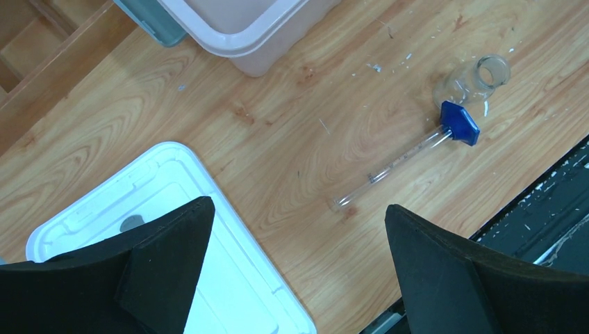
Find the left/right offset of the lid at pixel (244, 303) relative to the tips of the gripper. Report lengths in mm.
left 64 mm

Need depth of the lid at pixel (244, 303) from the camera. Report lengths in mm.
344 mm

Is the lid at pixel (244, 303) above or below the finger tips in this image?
below

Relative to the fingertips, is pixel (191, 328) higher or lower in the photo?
lower

